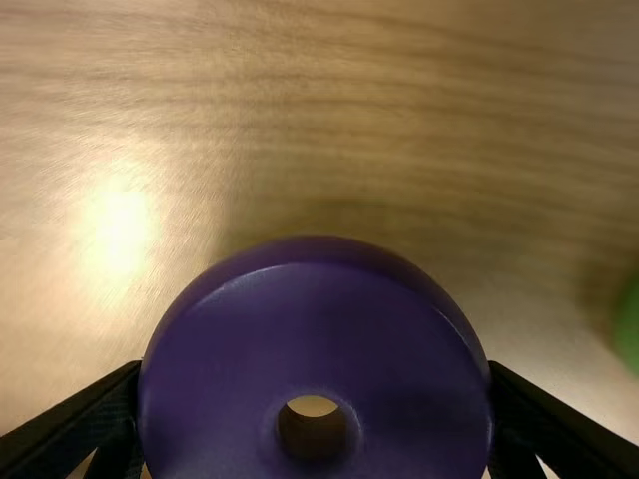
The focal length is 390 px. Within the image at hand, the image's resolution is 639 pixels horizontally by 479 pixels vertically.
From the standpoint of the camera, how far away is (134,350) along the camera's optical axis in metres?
0.12

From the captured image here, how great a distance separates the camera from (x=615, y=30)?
0.312 ft

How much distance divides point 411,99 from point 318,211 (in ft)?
0.12

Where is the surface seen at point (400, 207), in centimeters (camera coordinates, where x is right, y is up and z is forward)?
(2.4, 0.9, 10.7)

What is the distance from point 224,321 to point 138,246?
4.9 cm

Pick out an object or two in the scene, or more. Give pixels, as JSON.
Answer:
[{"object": "light green ring", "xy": [629, 325]}, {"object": "purple ring", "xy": [231, 379]}]

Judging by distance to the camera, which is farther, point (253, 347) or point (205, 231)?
point (205, 231)

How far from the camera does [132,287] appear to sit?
0.11 m

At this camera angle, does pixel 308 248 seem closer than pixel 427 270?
Yes

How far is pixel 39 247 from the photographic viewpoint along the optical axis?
4.16 inches

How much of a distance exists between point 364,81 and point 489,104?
33 millimetres

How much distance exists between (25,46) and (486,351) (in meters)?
0.15

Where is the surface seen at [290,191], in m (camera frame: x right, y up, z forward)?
(-0.006, 0.013, 0.104)

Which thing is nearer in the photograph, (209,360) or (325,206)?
(209,360)

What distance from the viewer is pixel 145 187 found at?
102 millimetres

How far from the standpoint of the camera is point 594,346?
12.4 centimetres

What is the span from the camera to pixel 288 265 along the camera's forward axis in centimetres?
7.1

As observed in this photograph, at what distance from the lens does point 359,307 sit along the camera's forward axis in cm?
7.1
